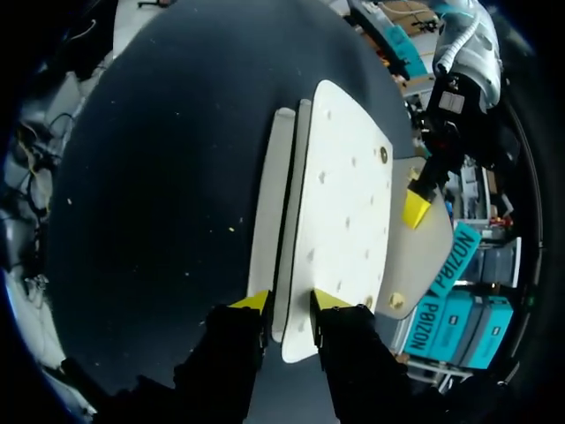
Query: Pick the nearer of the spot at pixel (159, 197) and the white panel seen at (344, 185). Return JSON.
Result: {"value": "spot at pixel (159, 197)"}
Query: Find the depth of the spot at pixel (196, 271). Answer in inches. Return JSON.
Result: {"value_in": 4.5}
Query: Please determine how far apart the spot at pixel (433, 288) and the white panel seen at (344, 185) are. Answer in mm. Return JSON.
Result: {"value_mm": 898}
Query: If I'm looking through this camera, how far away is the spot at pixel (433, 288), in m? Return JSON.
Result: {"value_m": 0.657}
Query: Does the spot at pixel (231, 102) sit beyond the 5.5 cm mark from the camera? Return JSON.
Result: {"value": true}
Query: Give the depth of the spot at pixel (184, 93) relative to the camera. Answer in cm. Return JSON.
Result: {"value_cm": 9.9}
